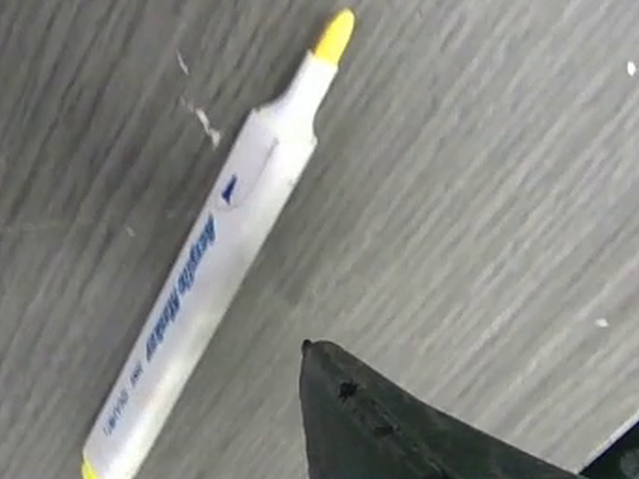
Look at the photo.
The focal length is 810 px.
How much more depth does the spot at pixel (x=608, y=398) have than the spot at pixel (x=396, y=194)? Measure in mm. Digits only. 32
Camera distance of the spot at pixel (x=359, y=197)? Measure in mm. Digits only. 154
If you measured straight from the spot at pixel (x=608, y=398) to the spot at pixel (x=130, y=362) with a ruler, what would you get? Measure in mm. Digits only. 102
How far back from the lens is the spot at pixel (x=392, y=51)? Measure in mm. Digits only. 141
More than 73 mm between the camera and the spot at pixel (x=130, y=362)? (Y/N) Y
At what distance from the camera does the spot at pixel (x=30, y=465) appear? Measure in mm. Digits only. 177
